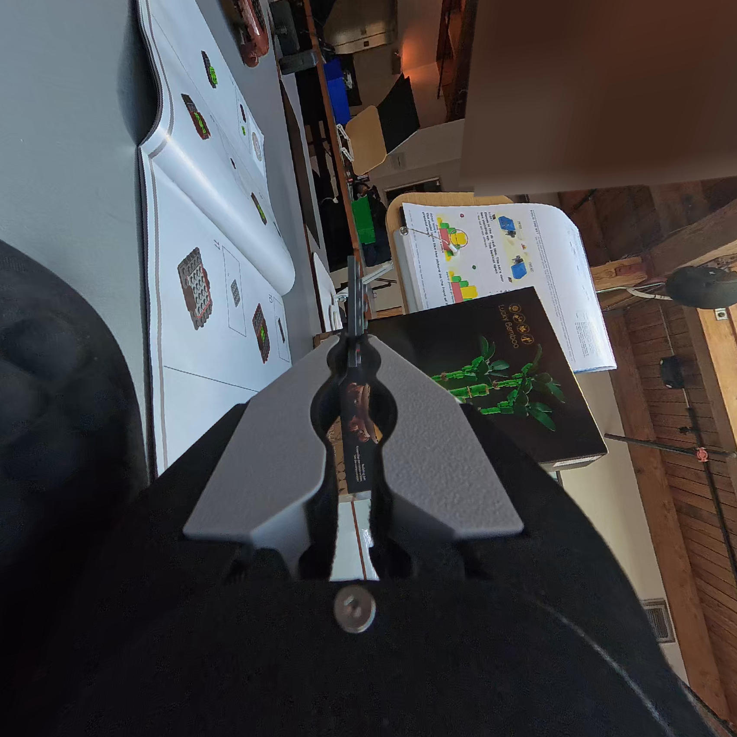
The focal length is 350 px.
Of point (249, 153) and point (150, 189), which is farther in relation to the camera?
point (249, 153)

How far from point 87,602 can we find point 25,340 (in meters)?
0.06

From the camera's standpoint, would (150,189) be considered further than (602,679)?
Yes

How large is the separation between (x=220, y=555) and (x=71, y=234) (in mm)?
115

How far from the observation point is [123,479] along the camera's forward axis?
0.09 meters

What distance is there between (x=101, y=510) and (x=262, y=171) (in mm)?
353

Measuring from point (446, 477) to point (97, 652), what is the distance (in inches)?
2.49

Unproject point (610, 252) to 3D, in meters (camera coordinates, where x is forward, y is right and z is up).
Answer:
(3.957, 2.703, 1.309)

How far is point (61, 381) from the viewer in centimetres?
7.9

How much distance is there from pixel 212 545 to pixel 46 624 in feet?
0.13

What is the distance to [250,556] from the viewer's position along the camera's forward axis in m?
0.06

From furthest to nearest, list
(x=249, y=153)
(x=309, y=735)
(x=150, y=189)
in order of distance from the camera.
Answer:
(x=249, y=153) > (x=150, y=189) > (x=309, y=735)

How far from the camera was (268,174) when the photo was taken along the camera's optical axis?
14.45 inches

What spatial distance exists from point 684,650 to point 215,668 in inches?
221.94

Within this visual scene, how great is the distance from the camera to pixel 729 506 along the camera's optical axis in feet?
10.28

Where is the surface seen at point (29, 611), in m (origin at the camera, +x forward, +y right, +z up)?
(0.065, -0.064, -0.046)

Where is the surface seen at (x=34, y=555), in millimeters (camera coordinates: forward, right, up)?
(67, -66, -37)

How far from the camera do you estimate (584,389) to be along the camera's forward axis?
3978 millimetres

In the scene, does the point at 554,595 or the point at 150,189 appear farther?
the point at 150,189

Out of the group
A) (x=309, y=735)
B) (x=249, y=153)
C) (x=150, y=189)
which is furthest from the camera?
(x=249, y=153)

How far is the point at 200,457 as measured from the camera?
0.258 ft

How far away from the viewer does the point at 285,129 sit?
50.5 cm

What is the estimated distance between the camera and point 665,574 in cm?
374.2
